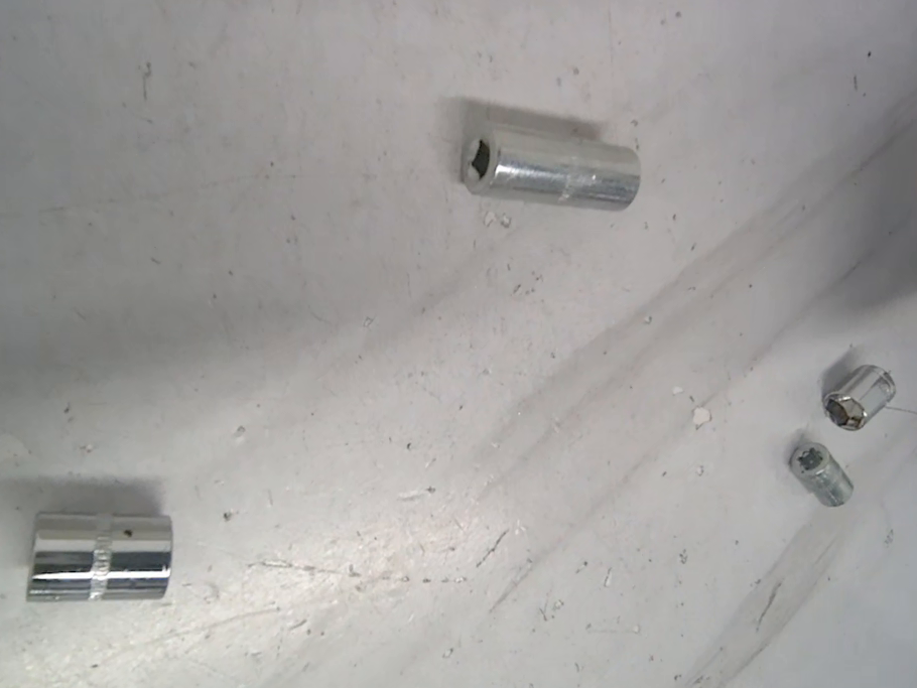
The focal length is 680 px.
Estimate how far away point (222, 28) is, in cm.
14.0
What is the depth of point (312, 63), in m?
0.151
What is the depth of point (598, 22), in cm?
18.5
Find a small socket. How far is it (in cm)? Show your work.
Position in the image: (812, 466)
Edge pixels: (796, 447), (848, 499)
Apparent span = sqrt((848 - 796)^2 + (499 - 447)^2) = 74 px
Physical span ≈ 2.8 cm
Distance from the camera = focal length * physical span / apparent span = 680 * 2.8 / 74 = 25.7 cm
